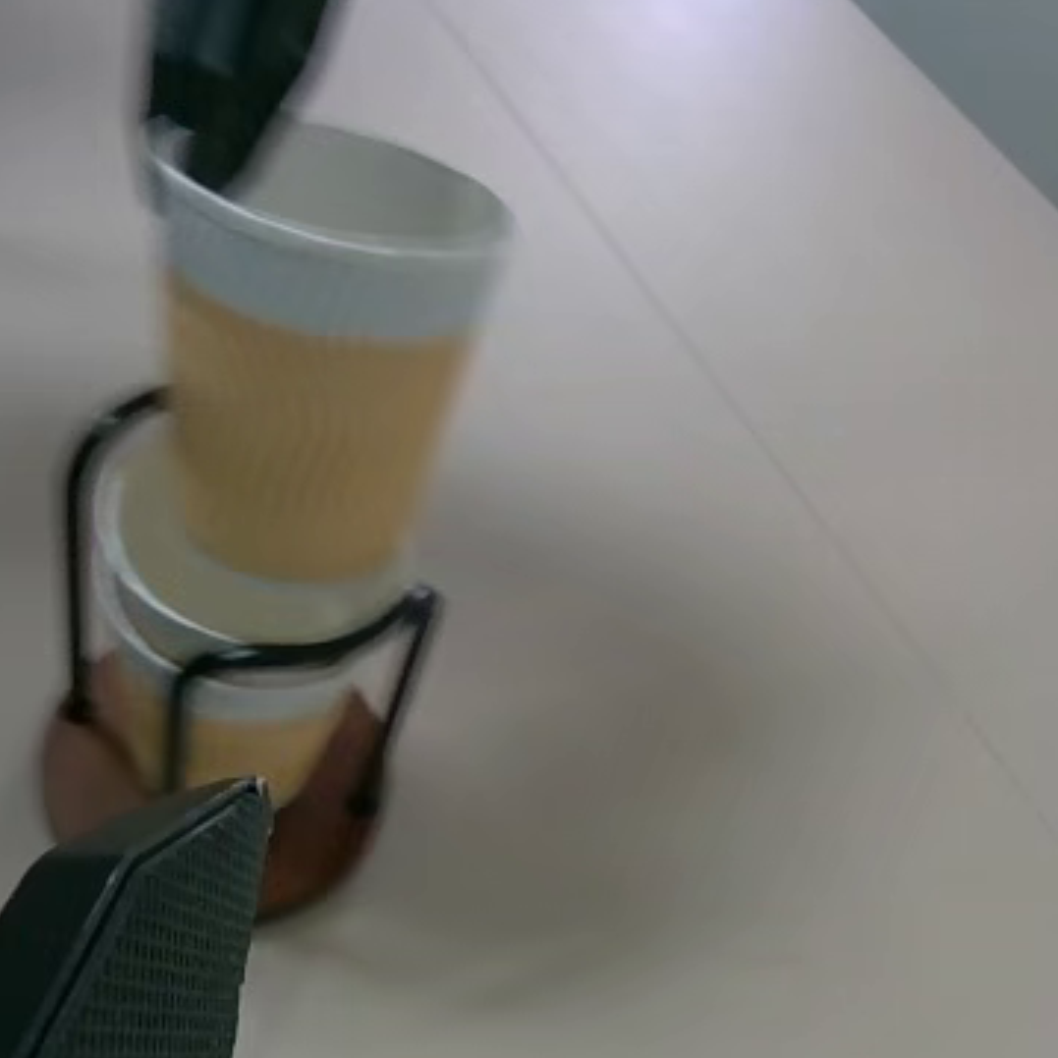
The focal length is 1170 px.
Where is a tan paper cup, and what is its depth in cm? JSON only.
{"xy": [331, 284], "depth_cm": 20.3}
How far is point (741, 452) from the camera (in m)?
0.542
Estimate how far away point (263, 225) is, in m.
0.197
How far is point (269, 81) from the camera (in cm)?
22.1
